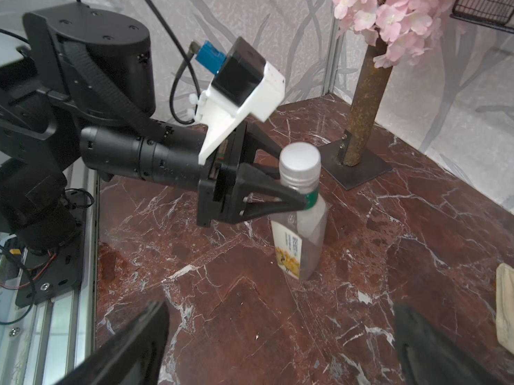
Input: To get to the white cap located at (300, 155), what vertical direction in the photo does the bottle need to move in?
Output: Up
Input: is the white cap located at (300, 155) narrow enough for a gripper opening of 10cm? Answer yes or no.
Output: Yes
